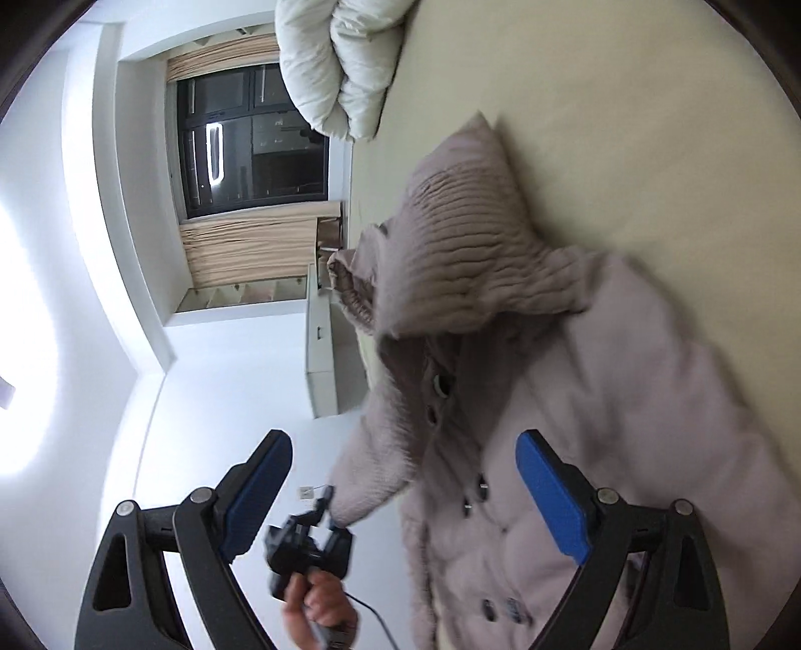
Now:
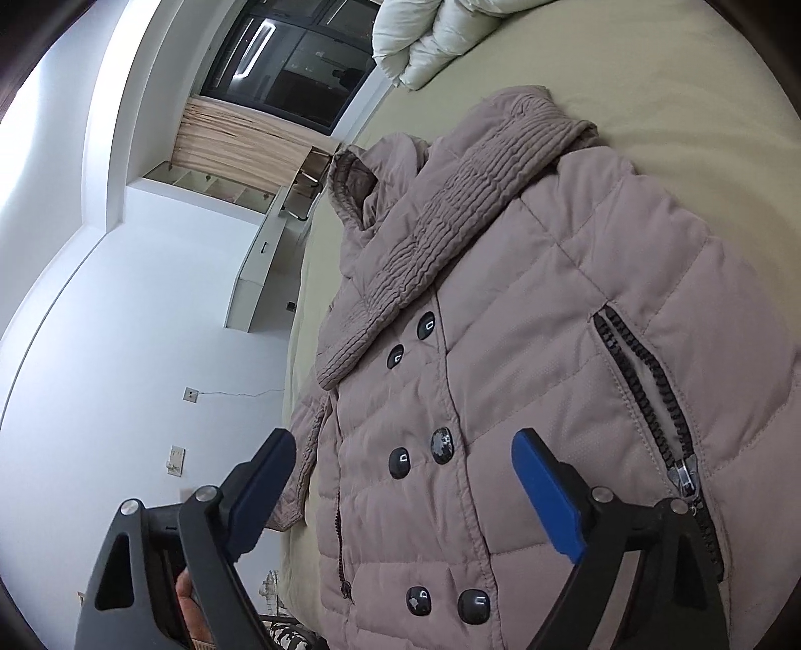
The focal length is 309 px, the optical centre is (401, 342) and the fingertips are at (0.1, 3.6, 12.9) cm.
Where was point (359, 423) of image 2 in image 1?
[452, 559]
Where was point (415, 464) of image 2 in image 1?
[501, 616]
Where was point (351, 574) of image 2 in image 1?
out of view
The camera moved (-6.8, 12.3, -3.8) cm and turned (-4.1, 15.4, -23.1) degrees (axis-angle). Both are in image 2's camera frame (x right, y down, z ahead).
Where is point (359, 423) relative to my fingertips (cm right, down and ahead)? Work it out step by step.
In image 1: (452, 559)
Lens distortion: too large to triangulate
Depth by eye ≈ 31.8 cm
Right of the camera ≈ -4.6 cm
Down from the camera ≈ 8.6 cm
From the fingertips = (right, down, depth) − fingertips = (-4.6, 8.6, 31.8) − (0.1, 3.6, 12.9) = (-4.7, 5.0, 18.9) cm
If I closed now, would that point be between the fingertips? no
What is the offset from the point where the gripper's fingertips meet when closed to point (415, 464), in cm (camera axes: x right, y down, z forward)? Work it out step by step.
In image 1: (501, 616)
Lens distortion: too large to triangulate
Depth by eye ≈ 22.1 cm
Right of the camera ≈ 1.0 cm
Down from the camera ≈ 9.3 cm
From the fingertips = (right, down, depth) − fingertips = (1.0, 9.3, 22.1) − (0.1, 3.6, 12.9) = (0.9, 5.7, 9.2) cm
If I closed now, would that point be between the fingertips? no
